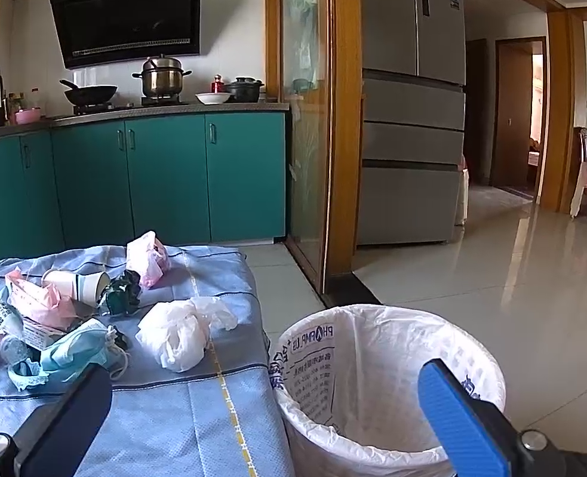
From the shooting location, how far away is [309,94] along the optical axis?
161.2 centimetres

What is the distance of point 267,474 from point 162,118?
1.833 meters

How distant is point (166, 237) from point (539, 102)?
16.987 ft

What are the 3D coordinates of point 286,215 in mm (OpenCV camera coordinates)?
(-41, -131, 2115)

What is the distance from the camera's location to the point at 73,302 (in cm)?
43.0

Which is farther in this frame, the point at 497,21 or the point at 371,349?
the point at 497,21

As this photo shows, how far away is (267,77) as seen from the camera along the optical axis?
224.6cm

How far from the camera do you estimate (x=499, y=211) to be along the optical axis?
322.2 centimetres

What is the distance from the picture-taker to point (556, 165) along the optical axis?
3.369 meters

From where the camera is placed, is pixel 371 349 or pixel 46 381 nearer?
pixel 46 381

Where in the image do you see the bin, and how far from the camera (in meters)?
[387,404], 0.527 meters

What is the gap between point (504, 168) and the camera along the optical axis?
4447 millimetres

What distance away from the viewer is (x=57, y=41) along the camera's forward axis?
6.015ft

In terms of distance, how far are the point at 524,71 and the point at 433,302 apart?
4.412 m

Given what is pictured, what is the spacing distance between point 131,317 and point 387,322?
1.200 feet

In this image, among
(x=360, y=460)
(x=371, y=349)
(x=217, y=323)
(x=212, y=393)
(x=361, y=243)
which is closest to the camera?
(x=360, y=460)

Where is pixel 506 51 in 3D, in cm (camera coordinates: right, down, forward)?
(287.6, -253.1, 386.7)

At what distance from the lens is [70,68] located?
6.229 ft
